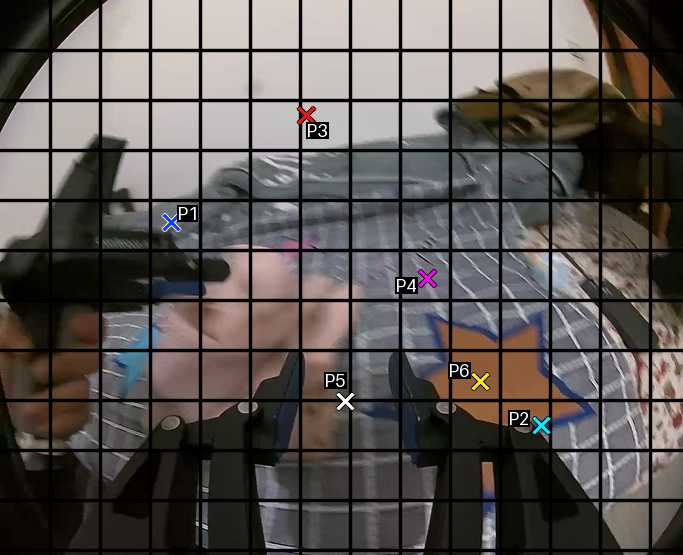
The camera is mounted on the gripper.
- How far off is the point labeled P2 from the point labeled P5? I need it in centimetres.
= 16.0
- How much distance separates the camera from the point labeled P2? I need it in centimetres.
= 13.8
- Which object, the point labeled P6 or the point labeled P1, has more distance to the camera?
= point labeled P1
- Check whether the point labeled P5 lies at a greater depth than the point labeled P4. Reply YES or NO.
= NO
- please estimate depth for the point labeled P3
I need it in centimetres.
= 79.2
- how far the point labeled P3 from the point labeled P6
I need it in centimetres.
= 96.5
